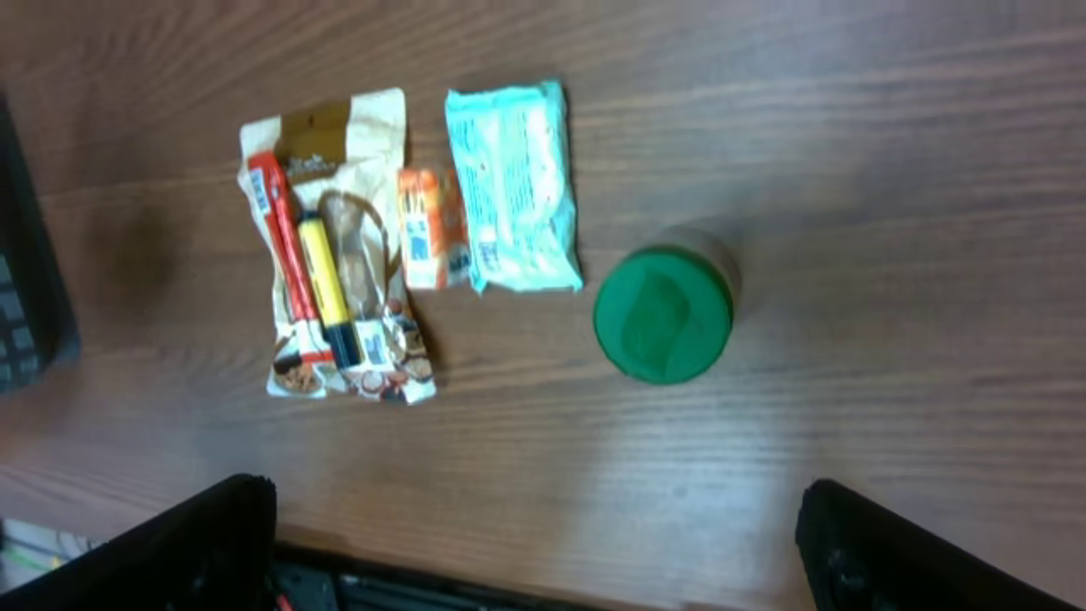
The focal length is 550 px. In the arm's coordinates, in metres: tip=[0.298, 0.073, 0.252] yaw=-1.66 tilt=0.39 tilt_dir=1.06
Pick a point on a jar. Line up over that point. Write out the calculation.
Jar: at (664, 314)
Where the gripper would land: (675, 283)
Error right in the picture ≈ -0.004 m
Error up in the picture ≈ -0.014 m
Picture right, in the arm's axes = (cos(yaw), sin(yaw)) = (cos(-1.66), sin(-1.66)) = (-0.089, -0.996)
Picture up, in the arm's axes = (-sin(yaw), cos(yaw)) = (0.996, -0.089)
Move = error right × picture right + error up × picture up = -0.004 × (-0.089, -0.996) + (-0.014) × (0.996, -0.089) = (-0.014, 0.005) m
New position = tip + move = (0.298, 0.073) + (-0.014, 0.005) = (0.284, 0.078) m
Distance to move = √((-0.014)² + 0.005²) = 0.015 m
Lined up to begin with (within 0.02 m)? 0.015 < 0.02, so yes
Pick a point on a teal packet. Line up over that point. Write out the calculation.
Teal packet: at (513, 187)
Where the gripper would land: (675, 283)
Error right in the picture ≈ -0.107 m
Error up in the picture ≈ 0.038 m
Picture right, in the arm's axes = (cos(yaw), sin(yaw)) = (cos(-1.66), sin(-1.66)) = (-0.089, -0.996)
Picture up, in the arm's axes = (-sin(yaw), cos(yaw)) = (0.996, -0.089)
Move = error right × picture right + error up × picture up = -0.107 × (-0.089, -0.996) + 0.038 × (0.996, -0.089) = (0.047, 0.103) m
New position = tip + move = (0.298, 0.073) + (0.047, 0.103) = (0.345, 0.176) m
Distance to move = √(0.047² + 0.103²) = 0.113 m
Lined up to begin with (within 0.02 m)? 0.113 ≥ 0.02, so no
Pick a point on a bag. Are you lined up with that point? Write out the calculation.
Bag: at (331, 255)
Where the gripper would land: (675, 283)
Error right in the picture ≈ -0.248 m
Error up in the picture ≈ -0.014 m (as if seen from straight overhead; perspective puts the point's pixel above the landing spot)
Picture right, in the arm's axes = (cos(yaw), sin(yaw)) = (cos(-1.66), sin(-1.66)) = (-0.089, -0.996)
Picture up, in the arm's axes = (-sin(yaw), cos(yaw)) = (0.996, -0.089)
Move = error right × picture right + error up × picture up = -0.248 × (-0.089, -0.996) + (-0.014) × (0.996, -0.089) = (0.008, 0.248) m
New position = tip + move = (0.298, 0.073) + (0.008, 0.248) = (0.306, 0.321) m
Distance to move = √(0.008² + 0.248²) = 0.248 m
Lined up (within 0.02 m)? 0.248 ≥ 0.02, so no
